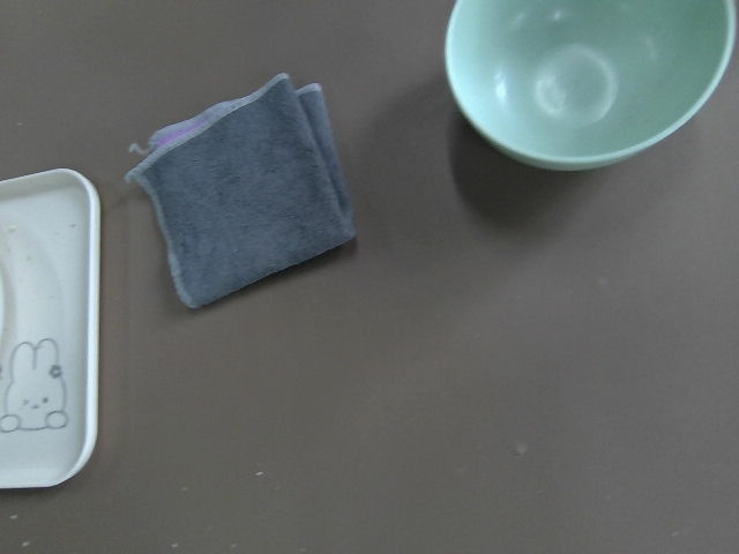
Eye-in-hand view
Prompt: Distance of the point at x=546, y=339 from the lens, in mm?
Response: Estimated at 308 millimeters.

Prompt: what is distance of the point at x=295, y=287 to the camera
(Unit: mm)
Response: 341 millimeters from the camera.

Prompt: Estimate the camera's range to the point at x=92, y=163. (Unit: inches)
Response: Looks like 15.1 inches.

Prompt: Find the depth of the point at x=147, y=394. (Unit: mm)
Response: That's 348 millimeters.

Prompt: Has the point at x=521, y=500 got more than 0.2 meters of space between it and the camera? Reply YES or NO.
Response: YES.

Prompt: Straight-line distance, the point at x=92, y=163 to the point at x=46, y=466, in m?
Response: Roughly 0.210 meters in a straight line.

